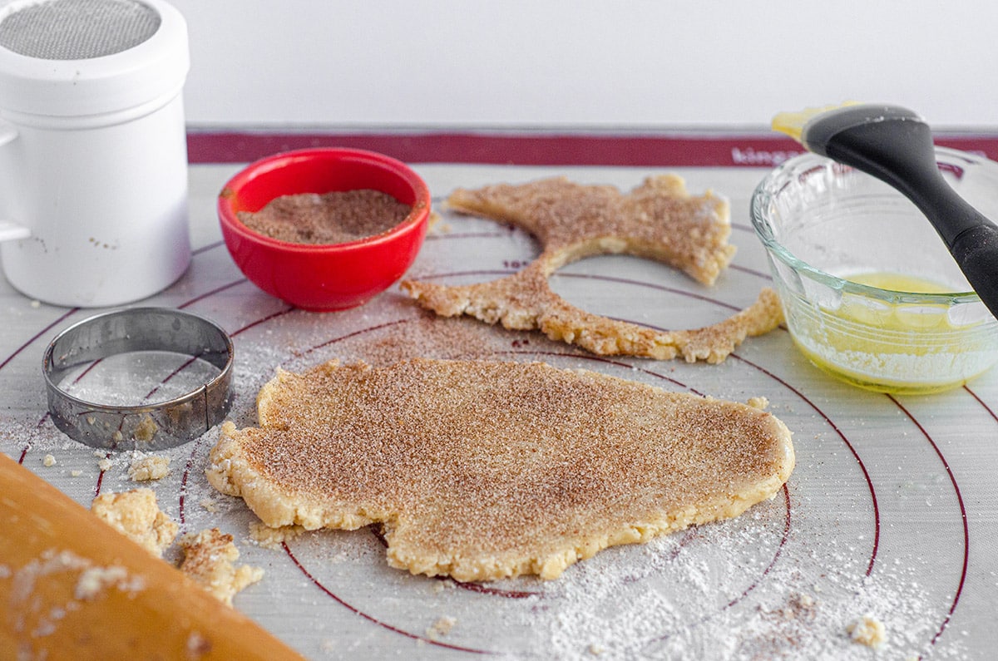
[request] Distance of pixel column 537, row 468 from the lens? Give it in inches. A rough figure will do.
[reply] 23 in
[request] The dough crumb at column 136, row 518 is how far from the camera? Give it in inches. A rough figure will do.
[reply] 22 in
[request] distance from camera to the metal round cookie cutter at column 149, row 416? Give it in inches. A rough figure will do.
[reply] 23 in
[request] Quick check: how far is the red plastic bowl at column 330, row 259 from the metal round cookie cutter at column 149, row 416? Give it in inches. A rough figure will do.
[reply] 4 in
